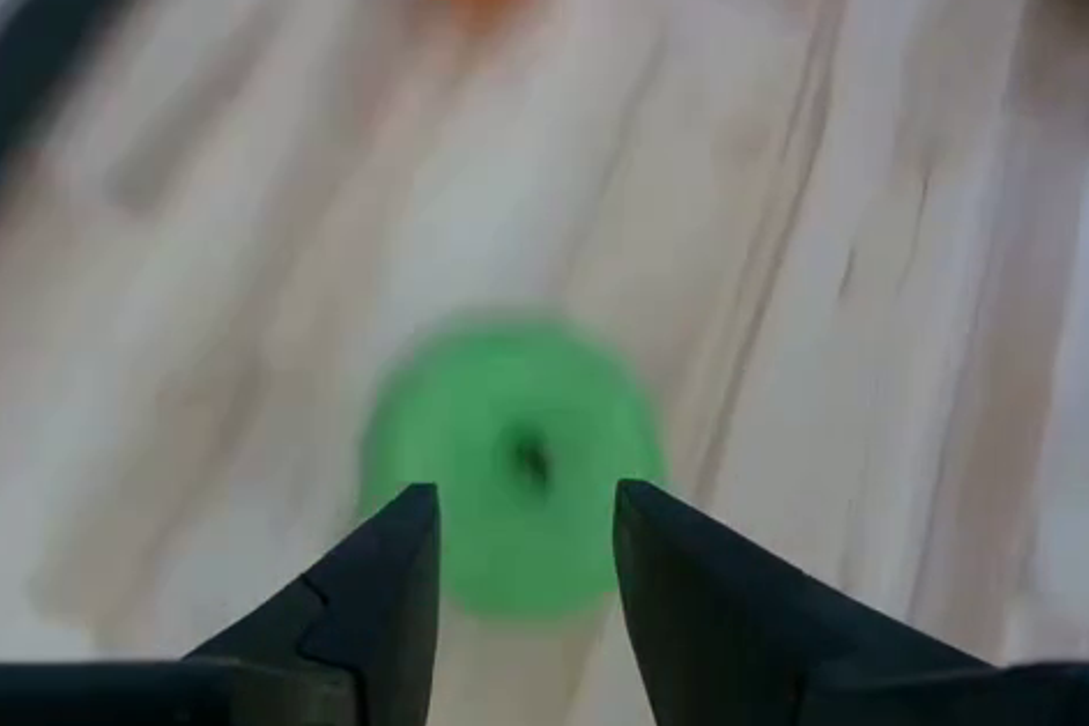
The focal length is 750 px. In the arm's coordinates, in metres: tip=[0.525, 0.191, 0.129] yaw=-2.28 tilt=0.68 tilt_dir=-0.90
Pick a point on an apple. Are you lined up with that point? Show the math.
Apple: pixel (507, 463)
Going straight down, the gripper lands at: (462, 557)
Offset right in the image ≈ 0.010 m
Offset up in the image ≈ 0.021 m
Image right, in the arm's axes = (cos(yaw), sin(yaw)) = (cos(-2.28), sin(-2.28)) = (-0.651, -0.759)
Image up, in the arm's axes = (-sin(yaw), cos(yaw)) = (0.759, -0.651)
Move = offset right × image right + offset up × image up = 0.010 × (-0.651, -0.759) + 0.021 × (0.759, -0.651) = (0.009, -0.021) m
Goal = tip + move = (0.525, 0.191) + (0.009, -0.021) = (0.534, 0.170) m
Distance to move = √(0.009² + (-0.021)²) = 0.023 m
Lined up (within 0.02 m)? 0.023 ≥ 0.02, so no
